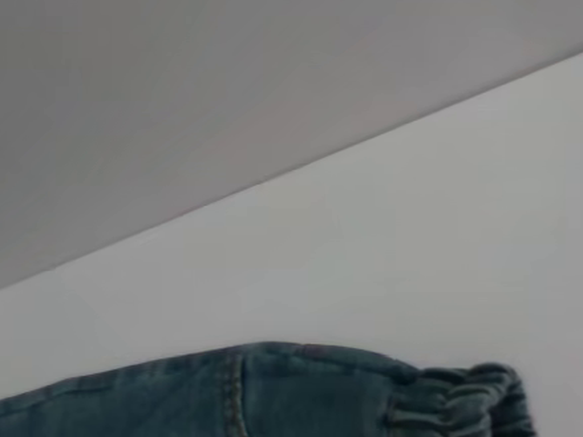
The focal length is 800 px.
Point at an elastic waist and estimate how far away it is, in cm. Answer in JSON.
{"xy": [460, 424], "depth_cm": 31.1}
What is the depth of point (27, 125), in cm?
42.3
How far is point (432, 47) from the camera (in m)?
0.430
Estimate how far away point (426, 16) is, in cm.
41.2
